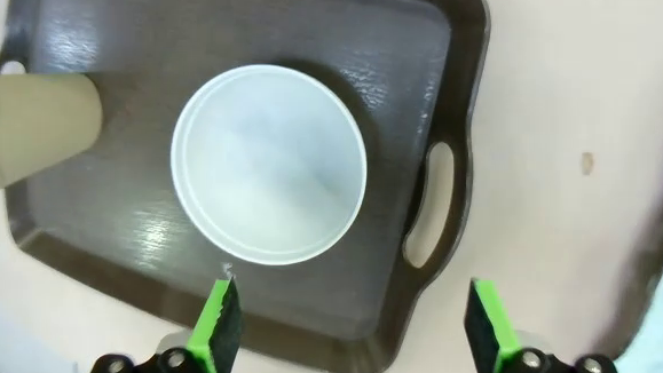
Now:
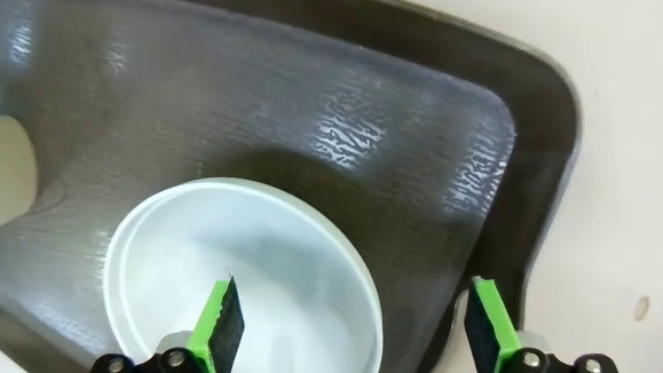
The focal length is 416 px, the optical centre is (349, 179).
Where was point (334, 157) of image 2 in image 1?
[326, 59]
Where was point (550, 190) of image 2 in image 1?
[473, 58]
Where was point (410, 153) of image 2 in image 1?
[377, 51]
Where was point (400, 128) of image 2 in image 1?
[368, 36]
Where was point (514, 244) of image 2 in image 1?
[456, 101]
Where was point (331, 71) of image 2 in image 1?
[318, 4]
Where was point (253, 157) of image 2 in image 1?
hidden
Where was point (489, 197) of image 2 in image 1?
[437, 75]
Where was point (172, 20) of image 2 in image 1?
out of view
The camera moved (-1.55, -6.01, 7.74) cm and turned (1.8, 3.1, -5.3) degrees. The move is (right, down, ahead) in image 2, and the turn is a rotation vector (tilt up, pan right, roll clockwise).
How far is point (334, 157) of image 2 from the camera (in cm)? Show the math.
Match in image 1: (326, 59)
Lens distortion: small
With the camera's turn undone = (326, 59) rotated by (-1.8, -3.1, 5.3) degrees = (314, 70)
Parallax in y = 70 - 157 = -87 px
Pixels from centre = 70 - 179 = -109 px
Depth = (focal length * move down - pixels from centre * move ahead) / parallax = (416 * (-6.01) - (-109) * 7.74) / (-87) = (-2500.16 - (-843.66)) / (-87) = -1656.5 / (-87) = 19.0 cm
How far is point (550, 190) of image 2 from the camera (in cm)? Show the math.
Match in image 1: (473, 58)
Lens distortion: too large to triangulate
Estimated depth: about 15.2 cm
